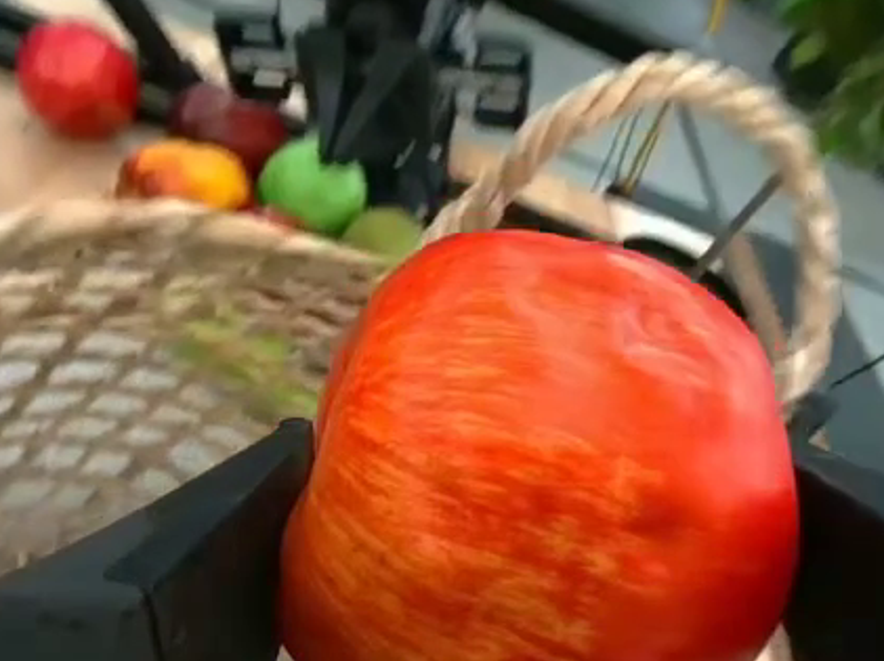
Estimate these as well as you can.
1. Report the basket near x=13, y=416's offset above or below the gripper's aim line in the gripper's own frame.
down: 3.2 inches
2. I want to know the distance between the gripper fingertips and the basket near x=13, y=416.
10.7 inches
